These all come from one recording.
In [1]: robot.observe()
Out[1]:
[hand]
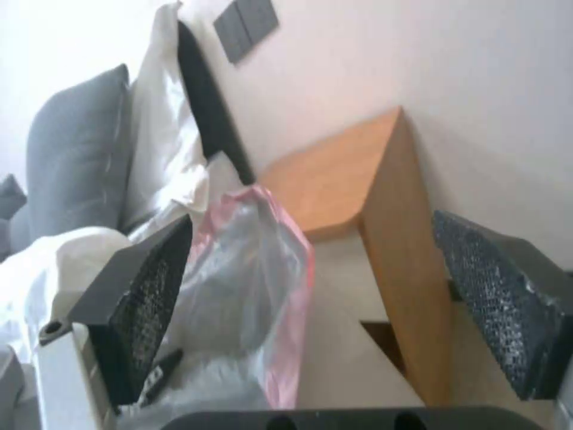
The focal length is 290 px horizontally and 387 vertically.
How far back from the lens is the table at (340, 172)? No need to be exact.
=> ~54 centimetres
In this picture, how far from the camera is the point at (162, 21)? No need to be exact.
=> ~76 centimetres
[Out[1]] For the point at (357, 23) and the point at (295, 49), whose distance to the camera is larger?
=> the point at (295, 49)
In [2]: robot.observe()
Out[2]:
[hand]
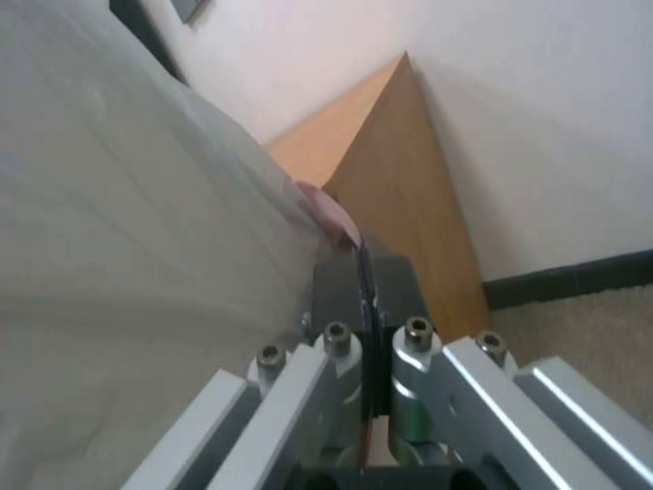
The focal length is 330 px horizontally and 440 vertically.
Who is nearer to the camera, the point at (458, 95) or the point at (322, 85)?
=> the point at (458, 95)
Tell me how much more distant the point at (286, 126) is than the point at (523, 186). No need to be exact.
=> ~13 centimetres
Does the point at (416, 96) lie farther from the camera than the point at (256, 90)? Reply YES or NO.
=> NO
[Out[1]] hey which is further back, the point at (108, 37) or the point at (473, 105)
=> the point at (108, 37)
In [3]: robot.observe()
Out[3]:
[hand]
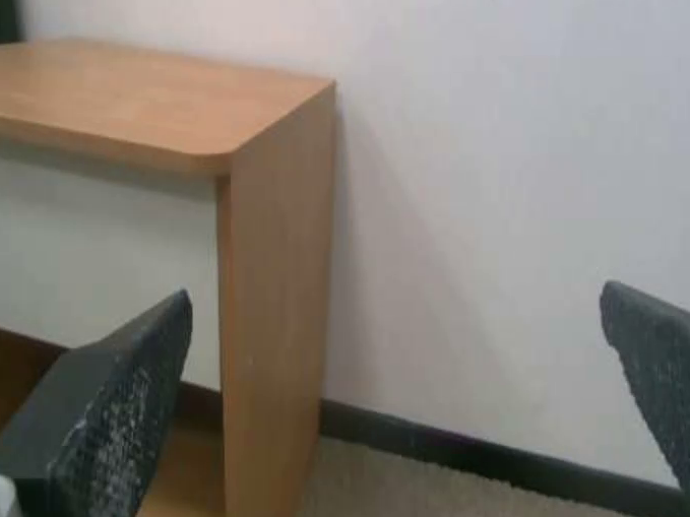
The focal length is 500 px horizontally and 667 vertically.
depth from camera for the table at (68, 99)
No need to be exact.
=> ~44 centimetres
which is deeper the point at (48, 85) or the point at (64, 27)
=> the point at (64, 27)
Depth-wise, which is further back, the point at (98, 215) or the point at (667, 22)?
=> the point at (667, 22)
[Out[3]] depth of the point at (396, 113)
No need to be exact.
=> ~64 centimetres
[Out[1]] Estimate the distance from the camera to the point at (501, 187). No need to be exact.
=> ~60 centimetres
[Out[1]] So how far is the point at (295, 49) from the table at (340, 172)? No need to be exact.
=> ~29 centimetres
